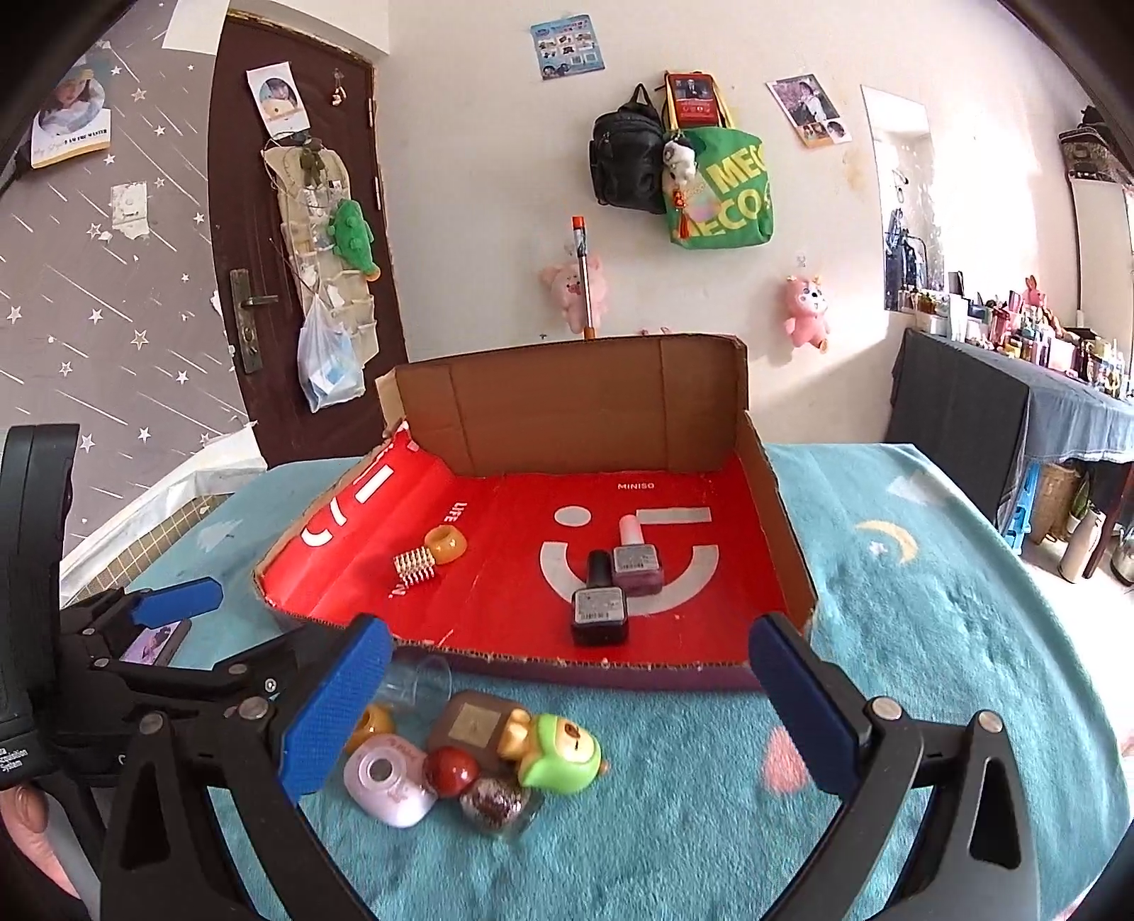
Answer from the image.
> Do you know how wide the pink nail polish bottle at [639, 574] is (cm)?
3.1 centimeters
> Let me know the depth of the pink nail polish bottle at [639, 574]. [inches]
11.0 inches
